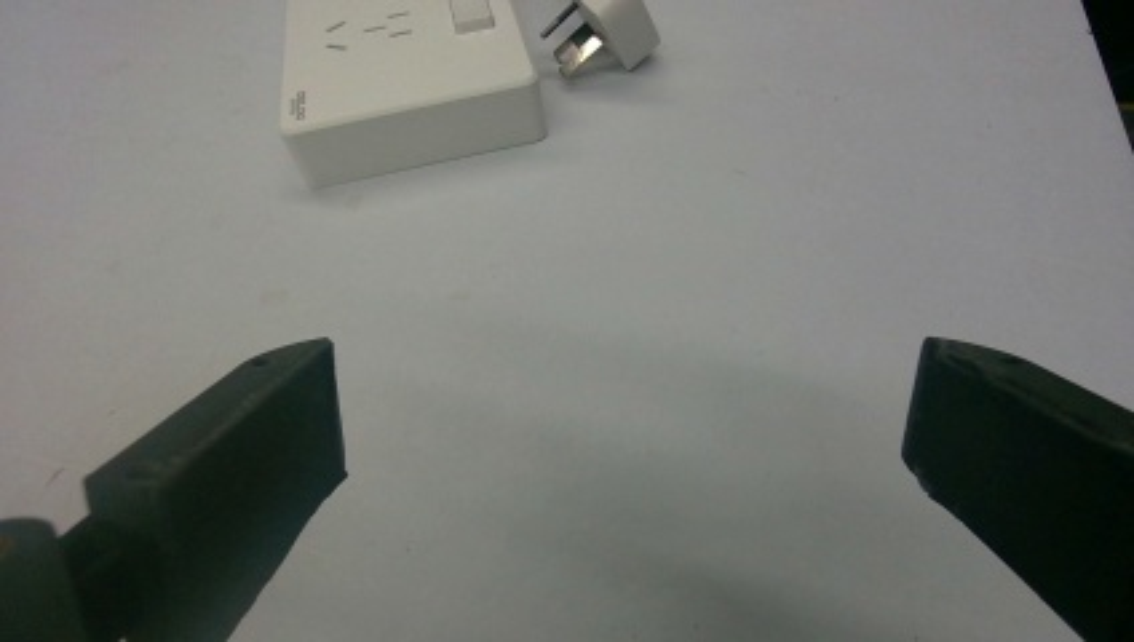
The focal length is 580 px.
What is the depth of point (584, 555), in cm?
13.1
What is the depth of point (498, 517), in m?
0.14
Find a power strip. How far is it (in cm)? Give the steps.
Pixel: (410, 81)
Edges: (284, 93), (538, 93)
Size in the image = 538 − 284 = 254 px
Real size ≈ 8.6 cm
Distance from the camera = focal length × real size ÷ size in the image = 580 × 8.6 ÷ 254 = 19.6 cm
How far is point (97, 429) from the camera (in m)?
0.16
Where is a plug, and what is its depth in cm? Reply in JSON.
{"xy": [619, 33], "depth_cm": 20.5}
